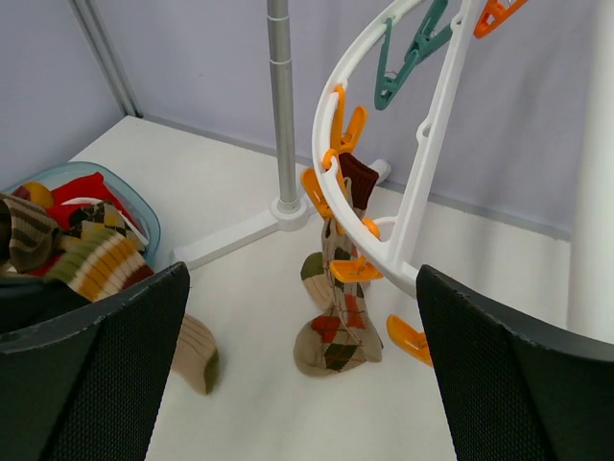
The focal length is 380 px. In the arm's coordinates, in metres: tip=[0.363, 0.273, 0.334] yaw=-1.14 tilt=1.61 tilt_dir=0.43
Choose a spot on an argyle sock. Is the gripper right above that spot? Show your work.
Argyle sock: pixel (197, 357)
Spot straight below the gripper: (321, 452)
Error right in the image ≈ -0.133 m
Error up in the image ≈ 0.082 m
Image right, in the arm's axes = (cos(yaw), sin(yaw)) = (cos(-1.14), sin(-1.14)) = (0.418, -0.909)
Image up, in the arm's axes = (-sin(yaw), cos(yaw)) = (0.909, 0.418)
Move = error right × image right + error up × image up = -0.133 × (0.418, -0.909) + 0.082 × (0.909, 0.418) = (0.019, 0.155) m
New position = tip + move = (0.363, 0.273) + (0.019, 0.155) = (0.382, 0.428) m
Distance to move = √(0.019² + 0.155²) = 0.156 m
Lined up (within 0.02 m)? 0.156 ≥ 0.02, so no
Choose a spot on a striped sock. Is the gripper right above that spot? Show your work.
Striped sock: pixel (106, 264)
Spot straight below the gripper: (321, 452)
Error right in the image ≈ -0.164 m
Error up in the image ≈ 0.089 m
Image right, in the arm's axes = (cos(yaw), sin(yaw)) = (cos(-1.14), sin(-1.14)) = (0.418, -0.909)
Image up, in the arm's axes = (-sin(yaw), cos(yaw)) = (0.909, 0.418)
Move = error right × image right + error up × image up = -0.164 × (0.418, -0.909) + 0.089 × (0.909, 0.418) = (0.012, 0.186) m
New position = tip + move = (0.363, 0.273) + (0.012, 0.186) = (0.375, 0.459) m
Distance to move = √(0.012² + 0.186²) = 0.186 m
Lined up (within 0.02 m)? 0.186 ≥ 0.02, so no
